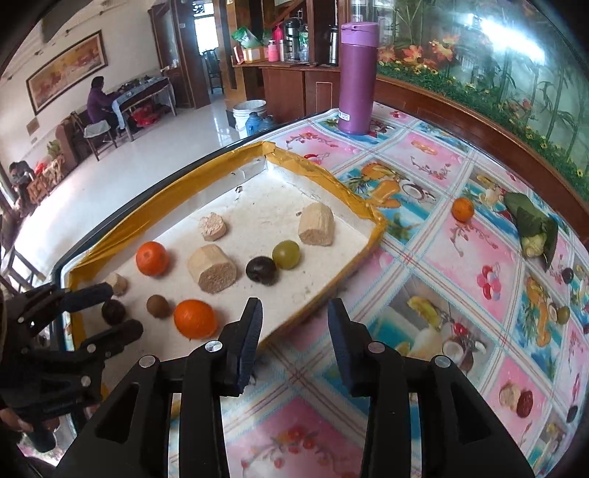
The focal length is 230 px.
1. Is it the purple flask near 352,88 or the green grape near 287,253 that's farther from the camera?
purple flask
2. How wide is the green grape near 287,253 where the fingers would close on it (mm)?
24
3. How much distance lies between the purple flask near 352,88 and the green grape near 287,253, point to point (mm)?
312
